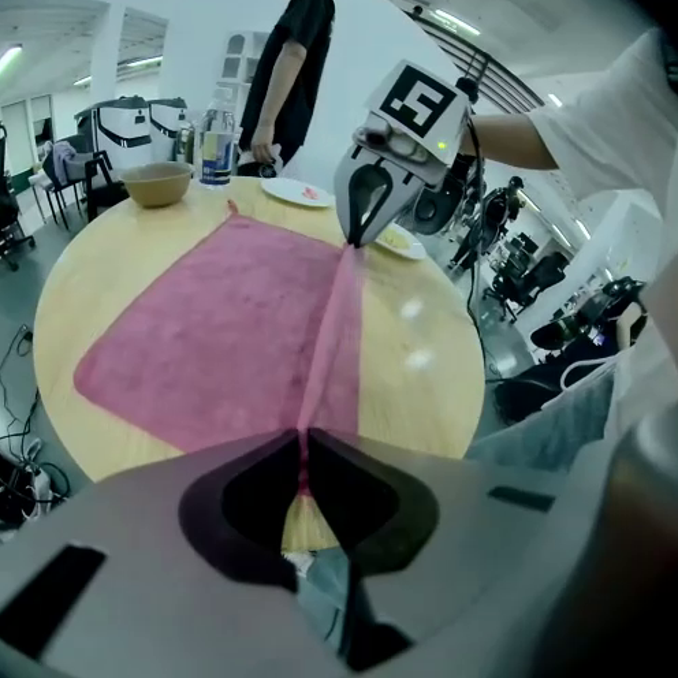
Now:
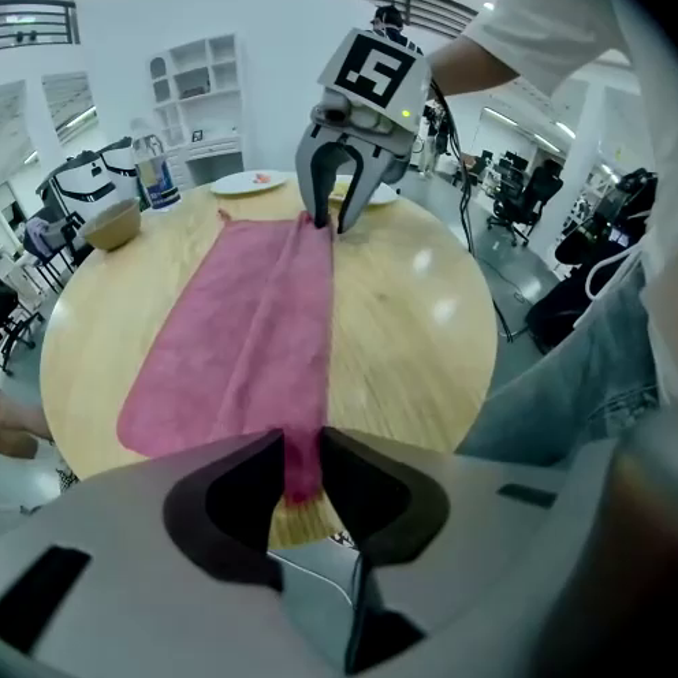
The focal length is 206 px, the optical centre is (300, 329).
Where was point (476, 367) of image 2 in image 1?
[456, 417]
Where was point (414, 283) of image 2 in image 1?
[423, 335]
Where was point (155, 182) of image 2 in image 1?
[213, 158]
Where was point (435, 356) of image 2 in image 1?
[428, 400]
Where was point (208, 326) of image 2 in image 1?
[246, 319]
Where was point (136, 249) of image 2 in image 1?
[173, 216]
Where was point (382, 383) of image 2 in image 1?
[386, 411]
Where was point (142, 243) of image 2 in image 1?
[182, 213]
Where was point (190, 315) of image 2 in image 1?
[229, 303]
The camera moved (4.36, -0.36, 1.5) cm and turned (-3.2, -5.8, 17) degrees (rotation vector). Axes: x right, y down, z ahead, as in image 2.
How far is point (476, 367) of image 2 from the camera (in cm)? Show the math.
Same point in image 1: (456, 417)
Lens distortion: too large to triangulate
Depth: about 13.1 cm
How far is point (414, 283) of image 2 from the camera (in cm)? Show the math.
Same point in image 1: (423, 335)
Lens distortion: too large to triangulate
Depth: about 18.4 cm
